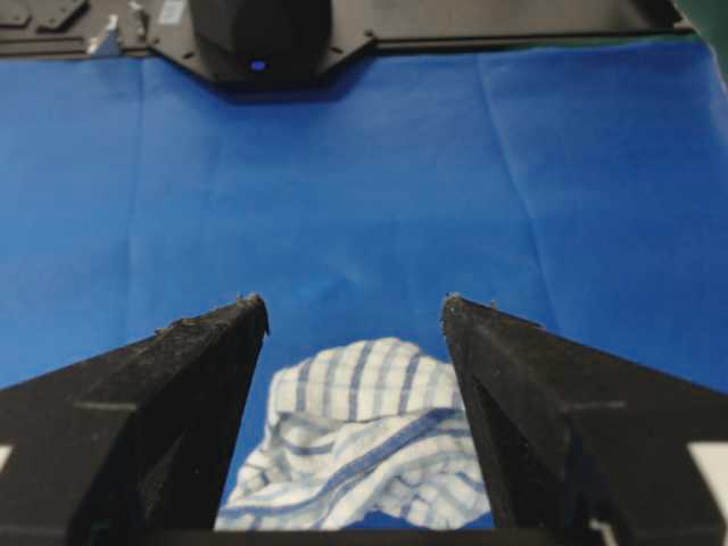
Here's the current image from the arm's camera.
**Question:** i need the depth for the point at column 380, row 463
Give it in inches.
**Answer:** 14.6

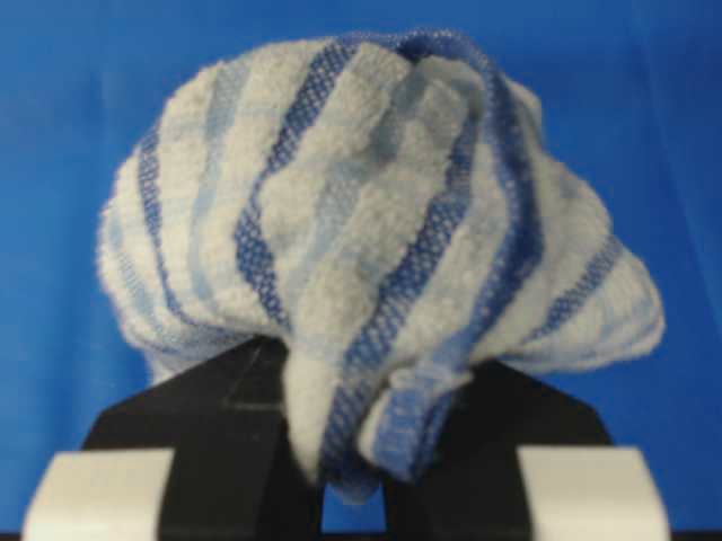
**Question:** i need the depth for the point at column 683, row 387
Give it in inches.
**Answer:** 11.8

